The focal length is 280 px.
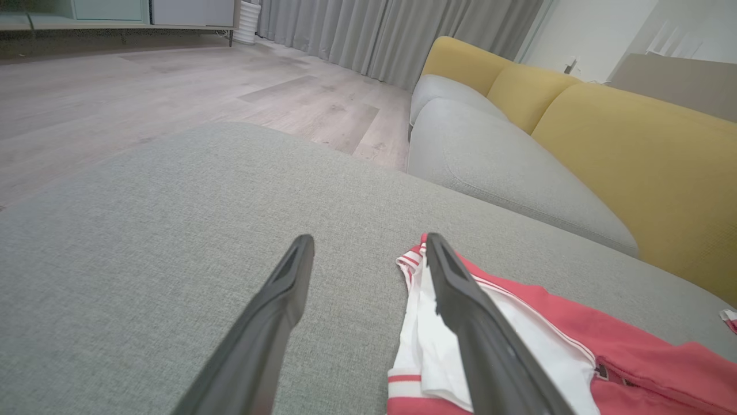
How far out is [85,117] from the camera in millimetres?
953

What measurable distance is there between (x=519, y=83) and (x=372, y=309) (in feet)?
7.271

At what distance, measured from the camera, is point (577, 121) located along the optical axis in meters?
1.169

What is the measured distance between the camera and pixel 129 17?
59.21 inches

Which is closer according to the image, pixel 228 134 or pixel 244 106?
pixel 228 134

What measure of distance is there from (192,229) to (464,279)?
23.4 cm

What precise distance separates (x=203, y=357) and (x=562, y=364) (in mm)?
254

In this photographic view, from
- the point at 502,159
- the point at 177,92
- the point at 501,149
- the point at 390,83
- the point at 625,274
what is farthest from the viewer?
the point at 390,83

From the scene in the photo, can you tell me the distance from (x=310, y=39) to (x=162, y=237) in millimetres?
3839

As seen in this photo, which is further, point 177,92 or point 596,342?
point 177,92

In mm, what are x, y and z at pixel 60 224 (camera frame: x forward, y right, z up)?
(209, -241, -4)

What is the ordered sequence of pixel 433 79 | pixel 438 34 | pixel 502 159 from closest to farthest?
pixel 502 159 < pixel 433 79 < pixel 438 34

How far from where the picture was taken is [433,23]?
10.026 feet

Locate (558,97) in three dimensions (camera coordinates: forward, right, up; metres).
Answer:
(1.404, 0.971, 0.622)

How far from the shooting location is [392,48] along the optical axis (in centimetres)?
325.2

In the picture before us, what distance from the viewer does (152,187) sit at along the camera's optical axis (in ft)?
0.875

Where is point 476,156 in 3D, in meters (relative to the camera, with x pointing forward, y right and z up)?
(0.737, 0.285, 0.165)

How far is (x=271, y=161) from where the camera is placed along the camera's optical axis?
14.35 inches

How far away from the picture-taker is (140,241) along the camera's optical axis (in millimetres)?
214

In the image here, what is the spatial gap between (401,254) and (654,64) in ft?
5.856

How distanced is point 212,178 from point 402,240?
21.5 cm

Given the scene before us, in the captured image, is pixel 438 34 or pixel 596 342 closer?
pixel 596 342

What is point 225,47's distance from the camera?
7.966ft
